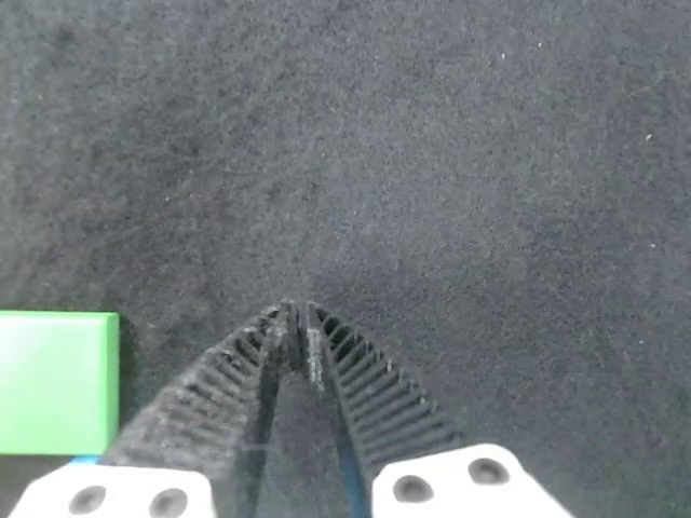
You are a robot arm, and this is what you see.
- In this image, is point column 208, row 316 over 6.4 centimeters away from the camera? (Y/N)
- Y
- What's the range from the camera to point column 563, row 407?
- 14.2 centimeters
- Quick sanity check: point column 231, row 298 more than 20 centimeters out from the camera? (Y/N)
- N
